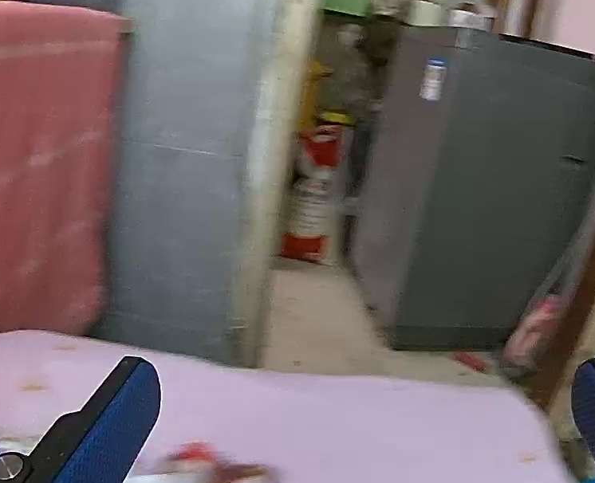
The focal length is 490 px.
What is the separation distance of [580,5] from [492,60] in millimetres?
648

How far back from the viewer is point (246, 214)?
2.410ft

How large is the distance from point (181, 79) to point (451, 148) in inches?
26.09

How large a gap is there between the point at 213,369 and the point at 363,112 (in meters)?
1.44

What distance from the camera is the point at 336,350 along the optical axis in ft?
4.17

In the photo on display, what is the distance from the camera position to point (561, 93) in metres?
1.03

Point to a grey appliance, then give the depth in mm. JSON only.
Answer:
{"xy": [477, 194], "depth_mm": 1111}

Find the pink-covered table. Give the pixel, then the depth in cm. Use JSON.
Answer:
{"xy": [421, 450], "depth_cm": 28.8}

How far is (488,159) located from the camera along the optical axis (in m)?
1.08

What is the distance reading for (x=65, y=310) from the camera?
0.55m

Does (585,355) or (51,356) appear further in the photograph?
(585,355)

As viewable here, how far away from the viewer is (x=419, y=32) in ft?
3.95

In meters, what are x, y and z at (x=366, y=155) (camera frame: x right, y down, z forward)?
(0.233, -0.296, 1.643)

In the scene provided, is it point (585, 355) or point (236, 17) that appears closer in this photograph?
point (236, 17)

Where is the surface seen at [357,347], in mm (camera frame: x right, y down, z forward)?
(158, 287, 1290)

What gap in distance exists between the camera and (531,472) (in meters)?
0.27

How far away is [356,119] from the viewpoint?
1661mm

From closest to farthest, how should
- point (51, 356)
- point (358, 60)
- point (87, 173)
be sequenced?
point (51, 356) < point (87, 173) < point (358, 60)

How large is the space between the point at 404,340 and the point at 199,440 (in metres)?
1.07
